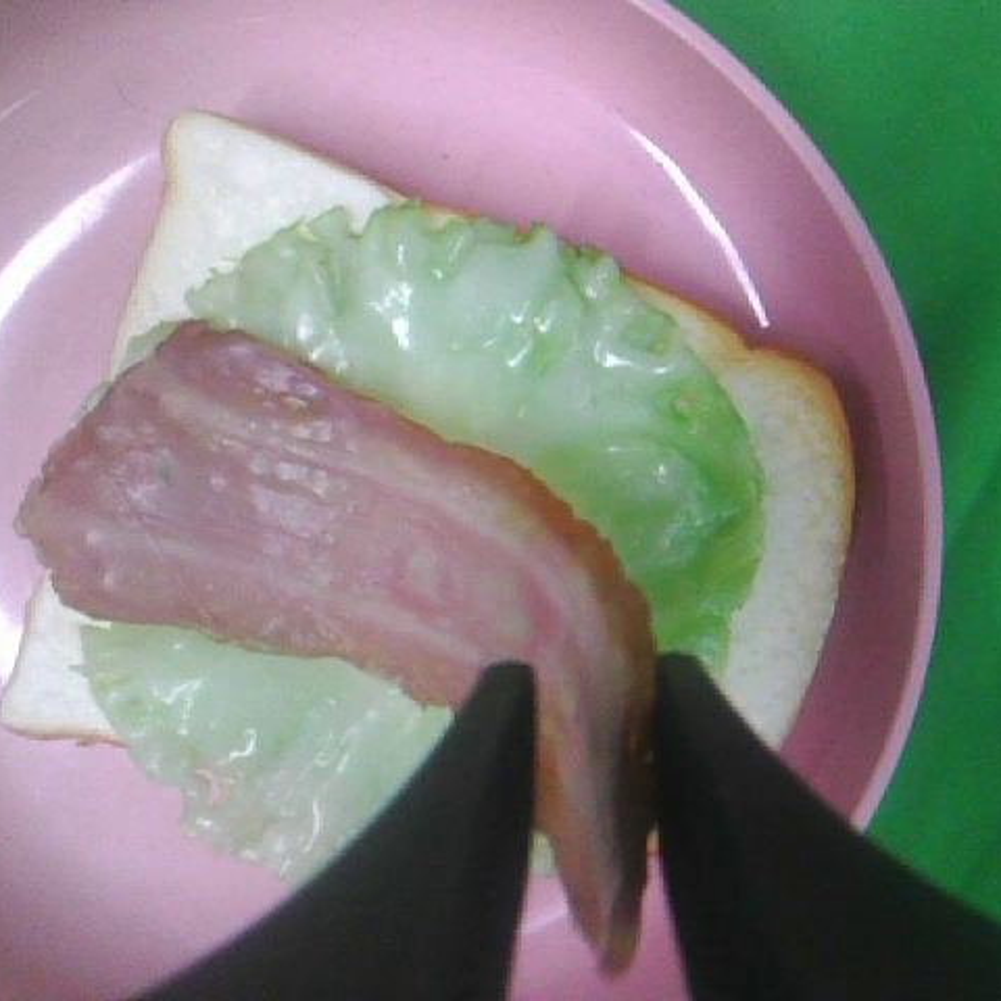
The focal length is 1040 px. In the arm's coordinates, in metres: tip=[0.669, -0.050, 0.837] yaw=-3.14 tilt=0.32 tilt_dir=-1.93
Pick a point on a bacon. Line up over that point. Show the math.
Bacon: pixel (234, 499)
Where the gripper would land: (582, 734)
Error right in the image ≈ -0.043 m
Error up in the image ≈ 0.025 m
Image right, in the arm's axes = (cos(yaw), sin(yaw)) = (cos(-3.14), sin(-3.14)) = (-1.000, -0.002)
Image up, in the arm's axes = (-sin(yaw), cos(yaw)) = (0.002, -1.000)
Move = error right · image right + error up · image up = -0.043 · (-1.000, -0.002) + 0.025 · (0.002, -1.000) = (0.043, -0.025) m
Target = tip + move = (0.669, -0.050) + (0.043, -0.025) = (0.712, -0.075) m
Distance to move = √(0.043² + (-0.025)²) = 0.050 m
Already lined up (within 0.02 m)? 0.050 ≥ 0.02, so no
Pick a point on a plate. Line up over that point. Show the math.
Plate: pixel (601, 119)
Where the gripper would land: (582, 734)
Error right in the image ≈ 0.013 m
Error up in the image ≈ 0.088 m
Image right, in the arm's axes = (cos(yaw), sin(yaw)) = (cos(-3.14), sin(-3.14)) = (-1.000, -0.002)
Image up, in the arm's axes = (-sin(yaw), cos(yaw)) = (0.002, -1.000)
Move = error right · image right + error up · image up = 0.013 · (-1.000, -0.002) + 0.088 · (0.002, -1.000) = (-0.013, -0.088) m
Target = tip + move = (0.669, -0.050) + (-0.013, -0.088) = (0.656, -0.138) m
Distance to move = √((-0.013)² + (-0.088)²) = 0.089 m
Already lined up (within 0.02 m)? 0.089 ≥ 0.02, so no
